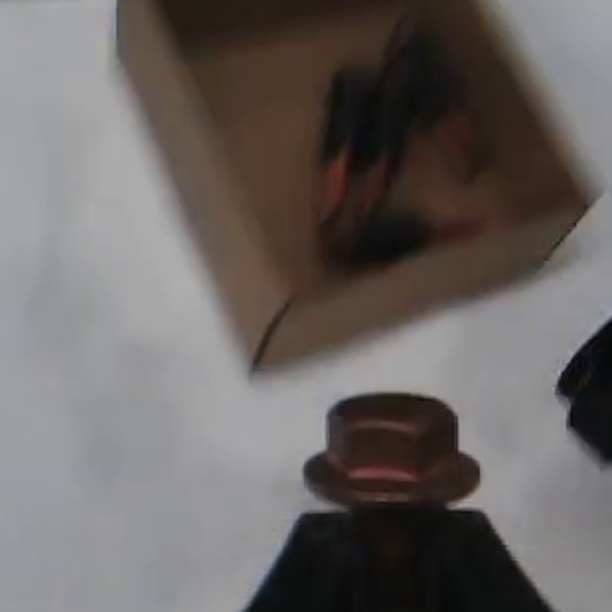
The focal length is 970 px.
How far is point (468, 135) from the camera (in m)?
0.45
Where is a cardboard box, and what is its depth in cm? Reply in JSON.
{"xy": [243, 259], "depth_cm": 37.6}
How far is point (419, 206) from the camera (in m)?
0.45
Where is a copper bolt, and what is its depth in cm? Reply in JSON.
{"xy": [393, 455], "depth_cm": 10.5}
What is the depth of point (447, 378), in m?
0.41
